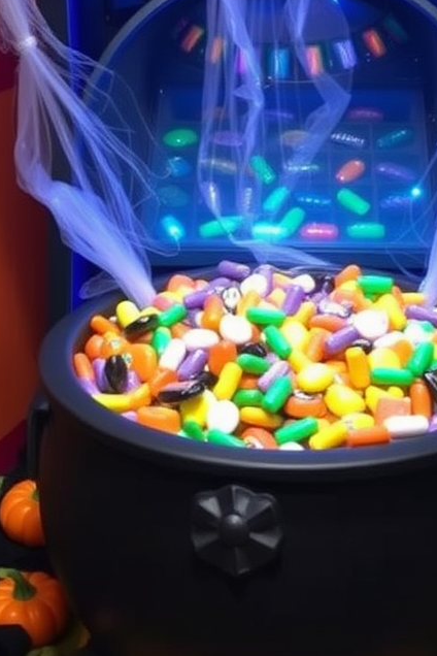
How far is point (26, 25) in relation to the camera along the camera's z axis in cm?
134

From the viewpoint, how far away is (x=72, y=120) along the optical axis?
4.55 ft

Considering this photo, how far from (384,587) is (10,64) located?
1.02 m

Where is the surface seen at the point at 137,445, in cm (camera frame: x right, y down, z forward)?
(-7, 10, 110)

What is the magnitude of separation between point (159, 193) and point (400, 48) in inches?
13.5

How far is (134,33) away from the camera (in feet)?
4.52

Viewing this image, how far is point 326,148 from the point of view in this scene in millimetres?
1437

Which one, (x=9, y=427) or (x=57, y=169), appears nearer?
(x=57, y=169)

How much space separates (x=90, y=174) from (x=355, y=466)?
21.7 inches

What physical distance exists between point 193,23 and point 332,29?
0.57 feet

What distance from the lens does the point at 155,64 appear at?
4.83 ft

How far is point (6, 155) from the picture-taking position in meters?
1.78

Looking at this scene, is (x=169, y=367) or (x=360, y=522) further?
(x=169, y=367)

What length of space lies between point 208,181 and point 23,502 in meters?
0.46

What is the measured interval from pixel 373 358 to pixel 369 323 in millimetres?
61

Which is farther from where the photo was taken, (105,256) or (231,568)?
(105,256)

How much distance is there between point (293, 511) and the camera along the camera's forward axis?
3.50 ft

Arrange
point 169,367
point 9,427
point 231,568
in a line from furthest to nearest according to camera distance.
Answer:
point 9,427 → point 169,367 → point 231,568

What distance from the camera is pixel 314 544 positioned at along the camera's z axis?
1072 mm

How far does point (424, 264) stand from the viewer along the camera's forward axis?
145 cm

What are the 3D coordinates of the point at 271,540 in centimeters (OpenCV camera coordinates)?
(5, 18, 106)

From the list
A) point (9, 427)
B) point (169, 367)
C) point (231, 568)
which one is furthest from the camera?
point (9, 427)

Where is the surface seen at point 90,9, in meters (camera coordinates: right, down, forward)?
(-0.16, -0.39, 1.44)
